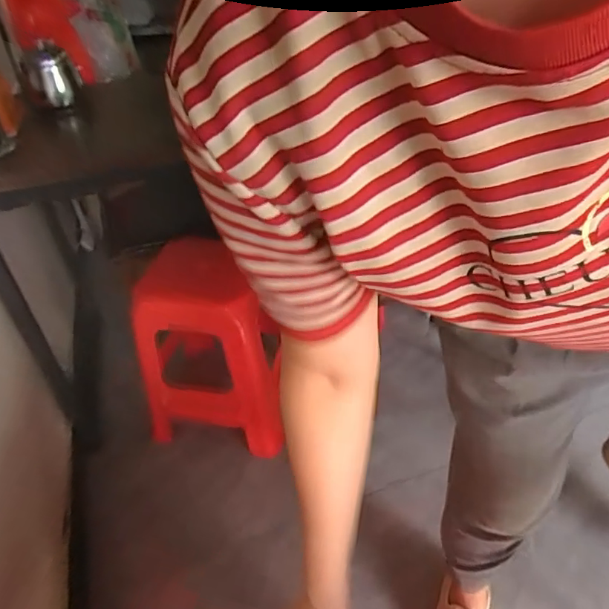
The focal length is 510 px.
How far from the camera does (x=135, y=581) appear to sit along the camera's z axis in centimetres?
115.2

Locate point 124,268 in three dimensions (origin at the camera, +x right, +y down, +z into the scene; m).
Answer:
(-0.439, -0.088, 1.230)

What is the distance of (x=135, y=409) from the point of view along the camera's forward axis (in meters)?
1.443

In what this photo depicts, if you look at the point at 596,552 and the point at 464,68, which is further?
the point at 596,552

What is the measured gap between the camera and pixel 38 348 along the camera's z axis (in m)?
1.067

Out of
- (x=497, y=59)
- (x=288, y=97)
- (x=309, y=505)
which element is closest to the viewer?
(x=497, y=59)

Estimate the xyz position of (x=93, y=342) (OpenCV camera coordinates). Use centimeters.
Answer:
(-62.5, 11.3, 149.8)

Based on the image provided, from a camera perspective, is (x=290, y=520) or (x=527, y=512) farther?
(x=290, y=520)

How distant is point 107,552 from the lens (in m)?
1.138

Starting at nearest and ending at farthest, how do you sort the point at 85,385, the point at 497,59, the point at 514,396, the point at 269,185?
the point at 497,59
the point at 269,185
the point at 514,396
the point at 85,385

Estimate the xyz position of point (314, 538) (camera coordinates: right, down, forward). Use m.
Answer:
(0.009, 0.209, 0.451)

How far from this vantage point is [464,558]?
0.738m

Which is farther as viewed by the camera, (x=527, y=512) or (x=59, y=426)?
(x=59, y=426)

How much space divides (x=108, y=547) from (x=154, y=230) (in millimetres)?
791

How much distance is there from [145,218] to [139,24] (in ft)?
5.262

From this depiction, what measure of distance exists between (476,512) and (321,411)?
0.355 meters

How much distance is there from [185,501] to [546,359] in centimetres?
113.3

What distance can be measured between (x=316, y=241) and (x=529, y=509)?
1.648 ft

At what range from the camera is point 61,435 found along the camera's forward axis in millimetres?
1134

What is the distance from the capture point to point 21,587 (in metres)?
0.800

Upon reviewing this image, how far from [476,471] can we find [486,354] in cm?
19.9

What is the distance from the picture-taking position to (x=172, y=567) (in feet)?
4.047

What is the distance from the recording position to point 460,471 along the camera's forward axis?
0.666 m
